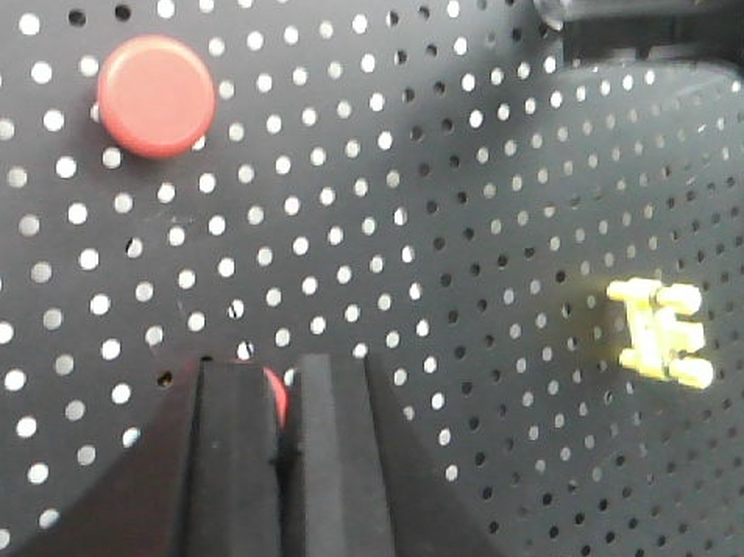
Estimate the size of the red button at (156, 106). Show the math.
Physical size ≈ 4.0 cm
Edges: (156, 36), (156, 158)
Apparent size = 158 − 36 = 122 px
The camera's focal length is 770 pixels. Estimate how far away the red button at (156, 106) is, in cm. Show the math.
Depth = focal length × physical size / apparent size = 770 × 4.0 / 122 = 25.2 cm
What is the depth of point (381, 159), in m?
0.318
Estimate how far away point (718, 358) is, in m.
0.417
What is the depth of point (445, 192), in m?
0.333
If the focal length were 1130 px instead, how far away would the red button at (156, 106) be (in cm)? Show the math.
Depth = focal length × physical size / apparent size = 1130 × 4.0 / 122 = 37.0 cm
